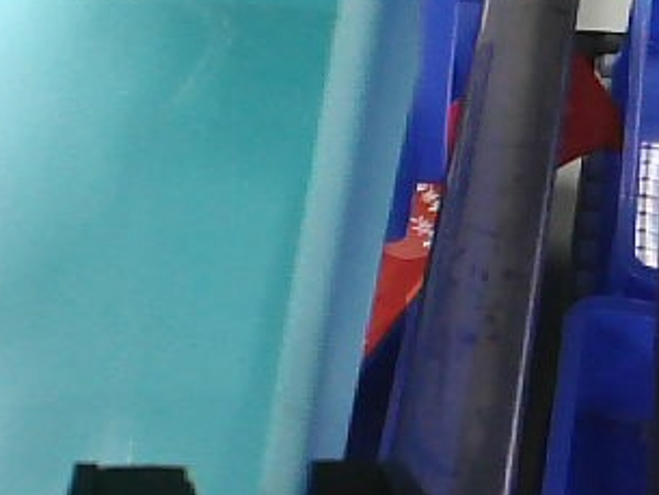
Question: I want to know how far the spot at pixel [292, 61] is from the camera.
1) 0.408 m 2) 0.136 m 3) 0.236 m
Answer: 3)

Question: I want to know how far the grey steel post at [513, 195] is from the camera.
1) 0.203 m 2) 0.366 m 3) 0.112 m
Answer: 2)

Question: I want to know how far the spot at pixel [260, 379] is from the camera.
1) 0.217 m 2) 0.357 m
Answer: 1)

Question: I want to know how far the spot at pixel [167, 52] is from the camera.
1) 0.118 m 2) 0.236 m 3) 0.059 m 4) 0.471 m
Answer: 2)

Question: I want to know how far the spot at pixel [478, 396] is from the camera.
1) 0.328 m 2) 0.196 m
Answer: 1)

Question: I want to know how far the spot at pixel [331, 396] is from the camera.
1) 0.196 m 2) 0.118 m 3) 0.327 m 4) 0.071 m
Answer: 2)

